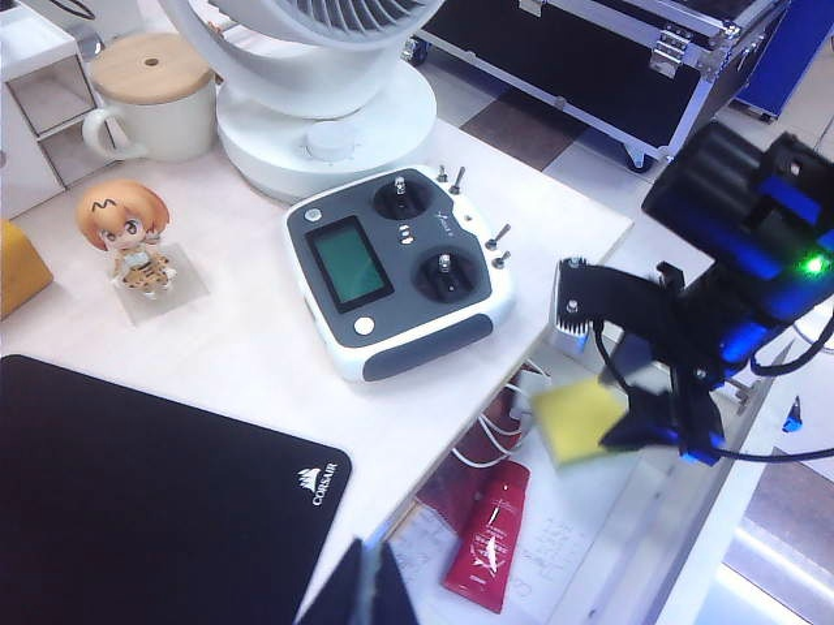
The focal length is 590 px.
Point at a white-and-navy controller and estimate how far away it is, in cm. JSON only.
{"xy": [400, 263], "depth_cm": 44.3}
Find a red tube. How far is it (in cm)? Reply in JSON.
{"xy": [478, 572], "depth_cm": 50.4}
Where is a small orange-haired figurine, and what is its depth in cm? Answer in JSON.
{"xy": [123, 218], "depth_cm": 40.7}
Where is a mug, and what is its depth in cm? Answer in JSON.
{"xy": [172, 130], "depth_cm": 53.5}
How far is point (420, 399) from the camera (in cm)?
43.7
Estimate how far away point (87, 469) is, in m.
0.39
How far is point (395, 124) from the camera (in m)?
0.55
